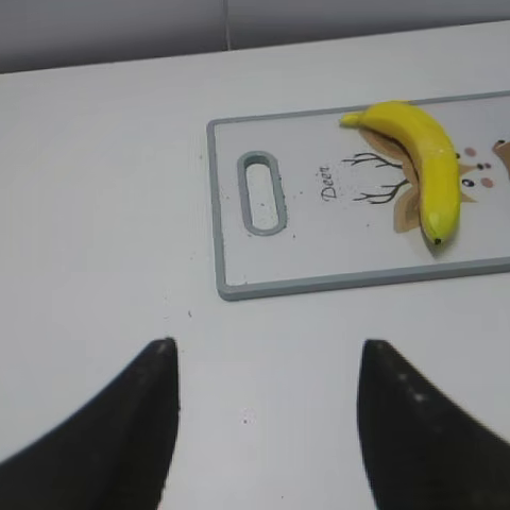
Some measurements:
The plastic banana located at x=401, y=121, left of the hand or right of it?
Right

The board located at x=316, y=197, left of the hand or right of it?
Right

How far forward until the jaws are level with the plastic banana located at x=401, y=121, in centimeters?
Approximately 39.6cm

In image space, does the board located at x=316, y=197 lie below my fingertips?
No

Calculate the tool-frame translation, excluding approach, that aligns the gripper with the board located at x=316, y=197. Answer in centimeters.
Right: 4.8cm, then down: 5.7cm

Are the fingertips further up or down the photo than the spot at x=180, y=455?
Up

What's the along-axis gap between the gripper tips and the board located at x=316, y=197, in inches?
Approximately 14.1in

